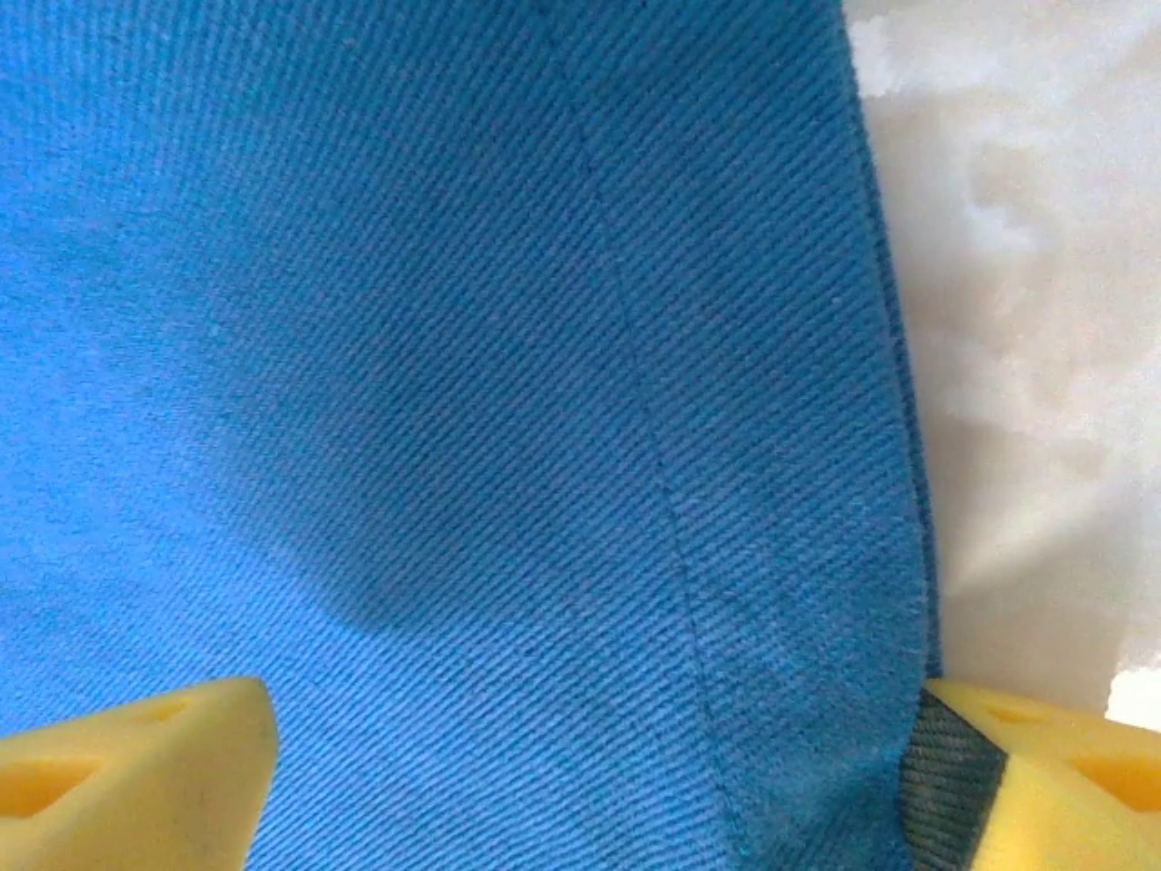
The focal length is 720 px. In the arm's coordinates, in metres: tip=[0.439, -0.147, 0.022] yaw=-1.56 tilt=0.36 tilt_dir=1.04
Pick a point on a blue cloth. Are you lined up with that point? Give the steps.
Blue cloth: pixel (454, 362)
Going straight down, the gripper lands at: (593, 696)
Error right in the picture ≈ -0.019 m
Error up in the picture ≈ 0.045 m
Picture right, in the arm's axes = (cos(yaw), sin(yaw)) = (cos(-1.56), sin(-1.56)) = (0.011, -1.000)
Picture up, in the arm's axes = (-sin(yaw), cos(yaw)) = (1.000, 0.011)
Move = error right × picture right + error up × picture up = -0.019 × (0.011, -1.000) + 0.045 × (1.000, 0.011) = (0.045, 0.019) m
Target = tip + move = (0.439, -0.147) + (0.045, 0.019) = (0.484, -0.128) m
Length of the move = √(0.045² + 0.019²) = 0.049 m
Lined up (within 0.02 m)? 0.049 ≥ 0.02, so no
